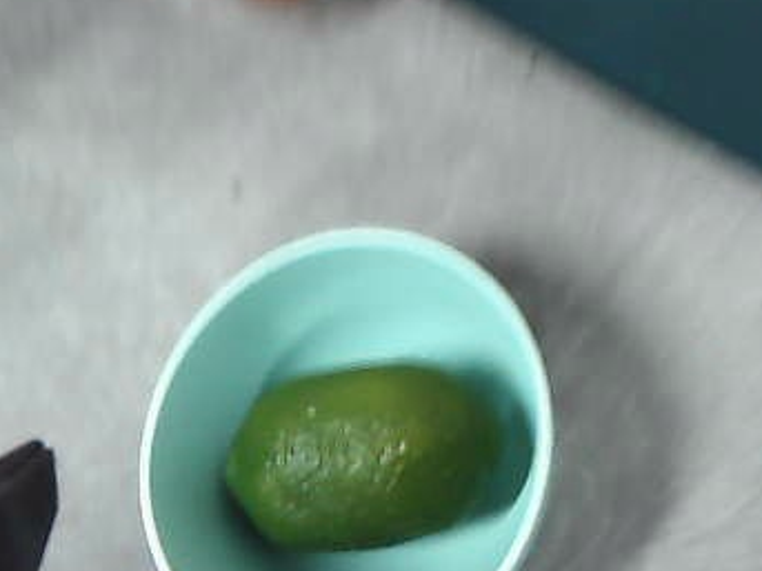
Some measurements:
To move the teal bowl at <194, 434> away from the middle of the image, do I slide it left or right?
left
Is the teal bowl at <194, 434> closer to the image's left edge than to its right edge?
yes
